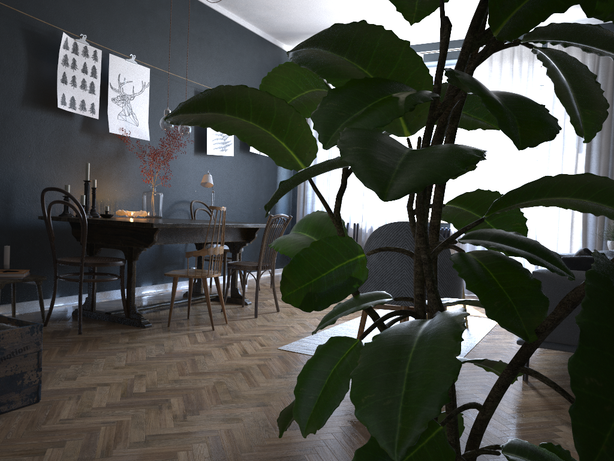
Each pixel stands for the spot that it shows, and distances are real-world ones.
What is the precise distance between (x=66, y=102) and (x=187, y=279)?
7.10 ft

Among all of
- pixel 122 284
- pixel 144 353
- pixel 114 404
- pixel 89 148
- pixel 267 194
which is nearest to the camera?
pixel 114 404

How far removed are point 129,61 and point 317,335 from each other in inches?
112

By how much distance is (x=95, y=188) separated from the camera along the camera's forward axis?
4.08 meters

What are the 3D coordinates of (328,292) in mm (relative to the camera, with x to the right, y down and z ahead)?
(30, 76, 757)

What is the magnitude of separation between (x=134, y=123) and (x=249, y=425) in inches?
133

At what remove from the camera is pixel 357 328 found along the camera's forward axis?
3908 mm

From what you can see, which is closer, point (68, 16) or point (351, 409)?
point (351, 409)

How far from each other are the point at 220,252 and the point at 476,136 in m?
3.56

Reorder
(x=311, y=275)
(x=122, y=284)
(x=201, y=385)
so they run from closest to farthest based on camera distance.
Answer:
(x=311, y=275)
(x=201, y=385)
(x=122, y=284)

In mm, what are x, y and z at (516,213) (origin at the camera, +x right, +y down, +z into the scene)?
(350, -42, 888)

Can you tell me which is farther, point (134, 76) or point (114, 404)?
point (134, 76)

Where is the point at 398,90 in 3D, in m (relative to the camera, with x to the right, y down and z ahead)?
(0.11, -0.18, 0.64)

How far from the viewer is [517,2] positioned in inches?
24.0

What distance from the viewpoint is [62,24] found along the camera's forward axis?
4.08 metres

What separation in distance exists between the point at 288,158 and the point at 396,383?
0.44m

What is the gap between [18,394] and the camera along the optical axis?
6.88 feet

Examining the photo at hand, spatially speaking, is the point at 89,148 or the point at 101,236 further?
the point at 89,148

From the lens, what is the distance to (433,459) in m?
0.61

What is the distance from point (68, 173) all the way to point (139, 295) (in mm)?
1289

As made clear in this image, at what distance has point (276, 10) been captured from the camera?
226 inches

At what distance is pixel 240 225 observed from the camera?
416cm

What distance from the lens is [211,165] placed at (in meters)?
5.76
